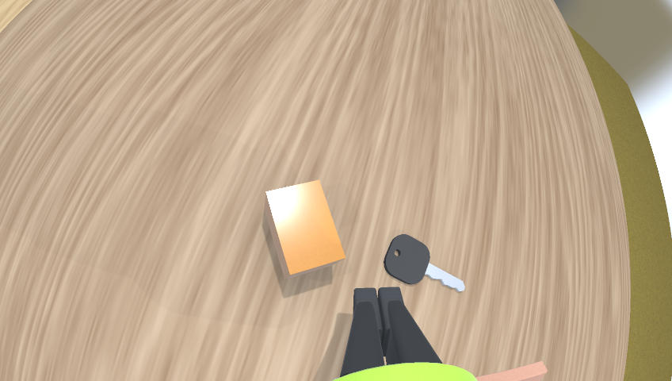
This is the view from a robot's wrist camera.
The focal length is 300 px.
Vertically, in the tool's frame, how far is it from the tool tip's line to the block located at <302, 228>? Up 30 mm
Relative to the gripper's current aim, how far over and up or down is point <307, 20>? Left 43 mm; up 146 mm
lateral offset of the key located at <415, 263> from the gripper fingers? Right 28 mm
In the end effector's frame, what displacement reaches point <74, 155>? Left 183 mm; up 66 mm; forward 35 mm
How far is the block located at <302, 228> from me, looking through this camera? 138 mm
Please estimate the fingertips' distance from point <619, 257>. 326 mm
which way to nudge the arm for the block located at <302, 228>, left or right Left
